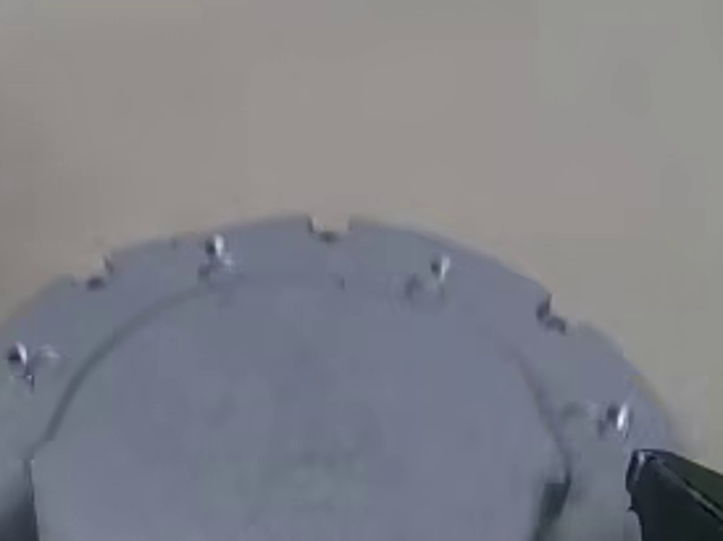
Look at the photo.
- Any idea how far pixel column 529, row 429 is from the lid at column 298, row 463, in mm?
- 24 mm
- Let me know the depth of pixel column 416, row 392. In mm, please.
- 112 mm
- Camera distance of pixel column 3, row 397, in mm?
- 116 mm
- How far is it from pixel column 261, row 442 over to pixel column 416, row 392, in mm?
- 18 mm
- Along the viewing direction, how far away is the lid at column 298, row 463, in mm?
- 105 mm
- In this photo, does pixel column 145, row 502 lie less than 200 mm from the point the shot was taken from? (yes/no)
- Yes
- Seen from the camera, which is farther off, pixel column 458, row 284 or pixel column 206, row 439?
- Pixel column 458, row 284
